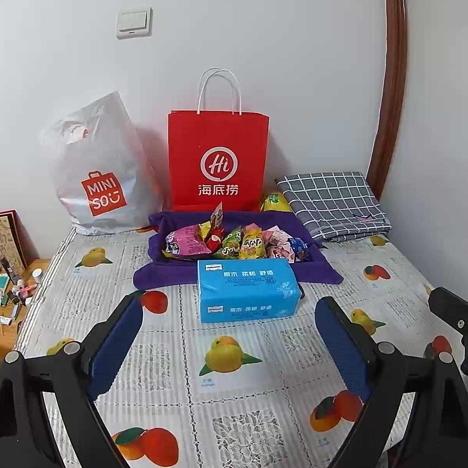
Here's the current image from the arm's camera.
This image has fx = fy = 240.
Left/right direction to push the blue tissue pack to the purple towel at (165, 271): left.
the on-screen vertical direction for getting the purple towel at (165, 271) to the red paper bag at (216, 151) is up
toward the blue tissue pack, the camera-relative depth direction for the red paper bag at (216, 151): closer
